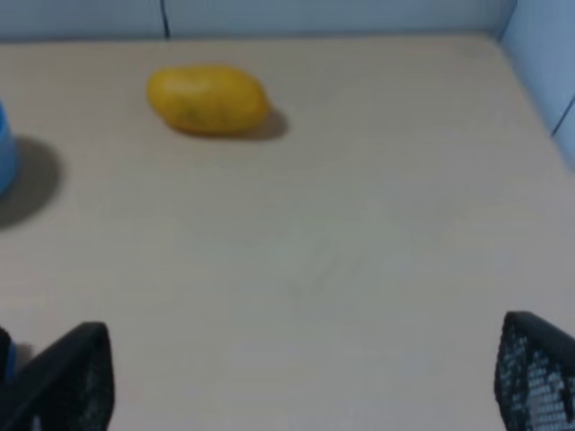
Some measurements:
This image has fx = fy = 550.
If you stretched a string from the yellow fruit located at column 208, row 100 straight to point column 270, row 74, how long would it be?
129 mm.
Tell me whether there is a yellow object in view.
Yes, there is a yellow object in view.
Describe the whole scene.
A rounded yellow object that looks like a fruit rests on a mostly empty beige surface, near its far edge. Part of a blue object shows at the left edge, and pale blue panels border the surface at the back and right. Two dark gripper fingers reach in at the bottom corners.
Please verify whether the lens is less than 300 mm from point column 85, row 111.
No.
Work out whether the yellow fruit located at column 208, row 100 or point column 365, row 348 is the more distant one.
The yellow fruit located at column 208, row 100.
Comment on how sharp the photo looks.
The photo looks soft and somewhat blurry, with little fine detail.
